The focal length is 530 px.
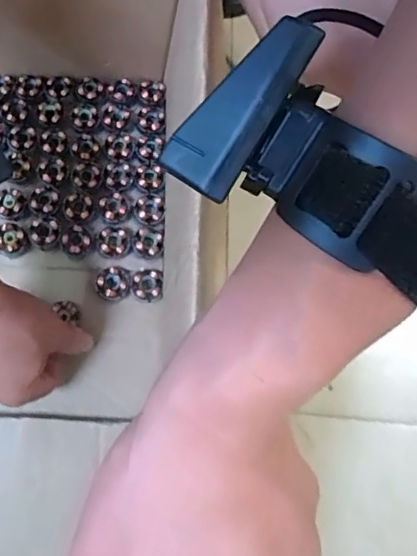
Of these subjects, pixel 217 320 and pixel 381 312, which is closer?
pixel 381 312

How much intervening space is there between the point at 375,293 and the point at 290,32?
3.55 inches

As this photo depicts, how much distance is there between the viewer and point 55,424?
17.58 inches

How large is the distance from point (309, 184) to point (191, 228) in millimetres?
359

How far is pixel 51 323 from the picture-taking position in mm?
389

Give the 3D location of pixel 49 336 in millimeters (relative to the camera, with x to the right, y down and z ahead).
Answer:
(-117, 41, 388)

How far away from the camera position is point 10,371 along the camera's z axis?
351 millimetres

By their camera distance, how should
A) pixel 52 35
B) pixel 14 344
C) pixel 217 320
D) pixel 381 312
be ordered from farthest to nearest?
pixel 52 35, pixel 14 344, pixel 217 320, pixel 381 312

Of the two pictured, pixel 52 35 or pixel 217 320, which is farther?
pixel 52 35

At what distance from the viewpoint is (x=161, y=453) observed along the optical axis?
197 mm

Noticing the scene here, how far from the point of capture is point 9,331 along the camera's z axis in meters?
0.338

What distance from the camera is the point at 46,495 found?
44.6 cm

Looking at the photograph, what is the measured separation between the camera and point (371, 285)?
0.547 ft

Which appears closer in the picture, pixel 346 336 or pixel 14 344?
pixel 346 336

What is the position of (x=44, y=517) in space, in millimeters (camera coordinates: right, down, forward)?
(-134, 185, 446)

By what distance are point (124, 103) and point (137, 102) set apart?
0.013 meters

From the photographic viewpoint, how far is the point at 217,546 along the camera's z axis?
204 millimetres

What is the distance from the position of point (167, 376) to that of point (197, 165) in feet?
0.254

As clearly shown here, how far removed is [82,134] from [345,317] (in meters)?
0.378

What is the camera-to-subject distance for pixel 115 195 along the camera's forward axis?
476 mm

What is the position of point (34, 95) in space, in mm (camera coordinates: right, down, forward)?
(-172, -181, 483)

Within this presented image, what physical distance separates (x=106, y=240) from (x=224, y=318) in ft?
0.962

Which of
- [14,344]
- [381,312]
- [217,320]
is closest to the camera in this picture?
[381,312]
